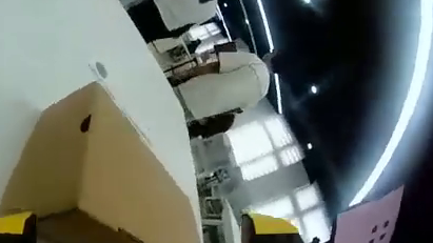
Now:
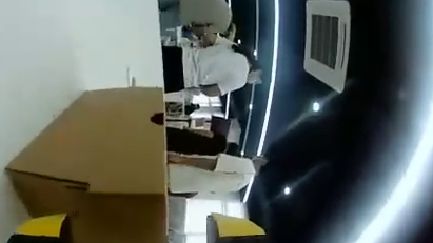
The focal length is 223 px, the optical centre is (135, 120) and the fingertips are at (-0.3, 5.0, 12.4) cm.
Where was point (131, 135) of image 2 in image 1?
[71, 153]
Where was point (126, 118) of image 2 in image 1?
[64, 133]
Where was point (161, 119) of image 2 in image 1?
[87, 123]
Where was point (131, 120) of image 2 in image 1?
[67, 134]
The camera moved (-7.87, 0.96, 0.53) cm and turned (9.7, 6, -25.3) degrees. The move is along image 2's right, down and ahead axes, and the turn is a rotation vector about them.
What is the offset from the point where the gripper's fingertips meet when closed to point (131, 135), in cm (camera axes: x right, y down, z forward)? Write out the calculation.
Same point in image 1: (71, 153)
Lens distortion: small
Corrected for the turn = (71, 153) rotated by (-9.7, -6, 25.3) degrees = (26, 155)
Disparity in x = 26 - 131 = -105 px
Pixels from centre = 26 - 135 = -109 px
Depth = (focal length × move right - pixels from centre × move ahead) / disparity = (223 × (-7.87) - (-109) × 0.53) / (-105) = (-1755.01 - (-57.77)) / (-105) = -1697.24 / (-105) = 16.2 cm
Right of the camera = (x - centre x) × depth / focal length = (131 - 135) × 16.2 / 223 = -0.3 cm
Down from the camera = (y - centre y) × depth / focal length = (135 - 120) × 16.2 / 223 = 1.1 cm
Offset = (right, down, depth) - fingertips = (-0.3, 1.1, 16.2) - (-0.3, 5.0, 12.4) = (0.0, -3.9, 3.8) cm
Is that point where the fingertips would close? no
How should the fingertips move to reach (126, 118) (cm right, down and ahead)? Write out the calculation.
Same point in image 1: (64, 133)
Lens distortion: small
Corrected for the turn = (64, 133) rotated by (-9.7, -6, 25.3) degrees = (30, 133)
Disparity in x = 30 - 126 = -96 px
Pixels from centre = 30 - 135 = -105 px
Depth = (focal length × move right - pixels from centre × move ahead) / disparity = (223 × (-7.87) - (-105) × 0.53) / (-96) = (-1755.01 - (-55.65)) / (-96) = -1699.36 / (-96) = 17.7 cm
Right of the camera = (x - centre x) × depth / focal length = (126 - 135) × 17.7 / 223 = -0.7 cm
Down from the camera = (y - centre y) × depth / focal length = (118 - 120) × 17.7 / 223 = -0.2 cm
Offset = (right, down, depth) - fingertips = (-0.7, -0.2, 17.7) - (-0.3, 5.0, 12.4) = (-0.4, -5.2, 5.3) cm
Is that point where the fingertips would close? no
